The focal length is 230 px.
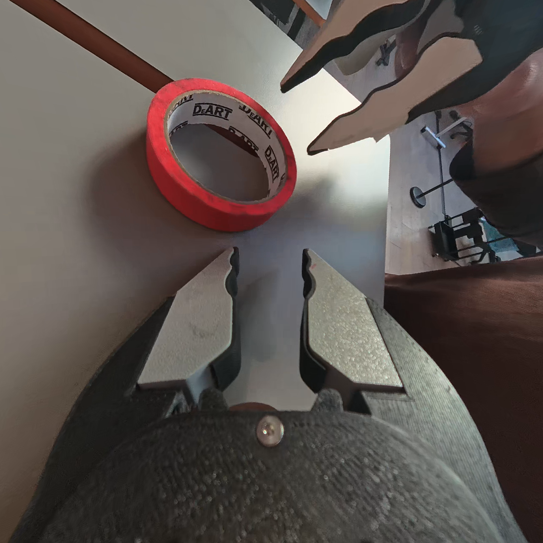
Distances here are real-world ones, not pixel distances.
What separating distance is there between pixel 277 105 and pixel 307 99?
4.7 centimetres

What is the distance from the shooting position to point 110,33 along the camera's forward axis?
0.491ft

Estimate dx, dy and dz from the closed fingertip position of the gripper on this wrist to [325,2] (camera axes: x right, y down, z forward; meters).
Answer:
(0.256, -1.253, 0.922)

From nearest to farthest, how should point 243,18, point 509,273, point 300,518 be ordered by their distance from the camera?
point 300,518
point 243,18
point 509,273

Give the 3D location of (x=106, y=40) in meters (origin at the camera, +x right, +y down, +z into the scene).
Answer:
(-0.108, -0.151, 0.149)

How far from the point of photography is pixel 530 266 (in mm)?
241

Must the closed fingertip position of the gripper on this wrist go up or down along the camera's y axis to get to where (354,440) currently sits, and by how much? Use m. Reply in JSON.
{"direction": "down", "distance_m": 0.051}

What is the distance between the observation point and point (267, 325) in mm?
154

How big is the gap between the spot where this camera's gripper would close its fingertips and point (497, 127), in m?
0.266

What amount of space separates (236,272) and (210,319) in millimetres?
45

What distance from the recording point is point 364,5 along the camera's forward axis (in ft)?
0.451

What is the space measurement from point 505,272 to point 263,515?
13.19 inches

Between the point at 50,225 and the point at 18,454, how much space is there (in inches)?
3.79

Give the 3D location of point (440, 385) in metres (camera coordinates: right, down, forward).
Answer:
(0.046, 0.031, 0.062)

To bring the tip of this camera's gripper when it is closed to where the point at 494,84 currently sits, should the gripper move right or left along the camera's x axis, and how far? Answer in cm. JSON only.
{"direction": "right", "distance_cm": 12.5}

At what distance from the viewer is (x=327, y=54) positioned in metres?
0.154

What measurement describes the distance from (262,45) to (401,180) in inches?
105.14

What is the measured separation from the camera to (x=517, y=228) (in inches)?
11.50

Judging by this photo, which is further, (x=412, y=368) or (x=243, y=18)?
(x=243, y=18)

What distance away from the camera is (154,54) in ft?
0.532

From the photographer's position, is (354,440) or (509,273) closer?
(354,440)

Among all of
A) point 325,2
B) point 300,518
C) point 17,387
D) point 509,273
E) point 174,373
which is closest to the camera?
point 300,518

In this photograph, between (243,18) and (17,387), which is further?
(243,18)

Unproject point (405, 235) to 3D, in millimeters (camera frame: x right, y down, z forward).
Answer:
(1279, -347, 2175)

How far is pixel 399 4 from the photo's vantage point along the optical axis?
13.2 centimetres

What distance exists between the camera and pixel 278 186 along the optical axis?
6.46 inches

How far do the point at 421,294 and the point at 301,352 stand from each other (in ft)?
0.844
